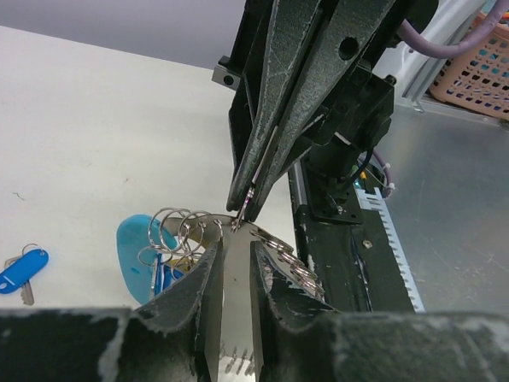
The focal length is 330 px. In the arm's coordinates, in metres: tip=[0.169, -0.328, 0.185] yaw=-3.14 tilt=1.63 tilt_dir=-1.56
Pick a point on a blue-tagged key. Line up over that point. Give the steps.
Blue-tagged key: pixel (20, 269)
Going straight down, the gripper lands at: (235, 247)
Gap right in the image ≈ -0.167 m
Gap up in the image ≈ 0.071 m, ignoring height (the point only appears below the landing spot because of the viewpoint)
Image right, in the arm's axes = (cos(yaw), sin(yaw)) = (cos(-3.14), sin(-3.14)) = (-1.000, -0.002)
Image up, in the arm's axes = (-sin(yaw), cos(yaw)) = (0.002, -1.000)
Move = gap right × image right + gap up × image up = -0.167 × (-1.000, -0.002) + 0.071 × (0.002, -1.000) = (0.167, -0.071) m
New position = tip + move = (0.169, -0.328) + (0.167, -0.071) = (0.336, -0.399) m
Distance to move = √(0.167² + (-0.071)²) = 0.181 m
Lined up to begin with (within 0.02 m)? 0.181 ≥ 0.02, so no
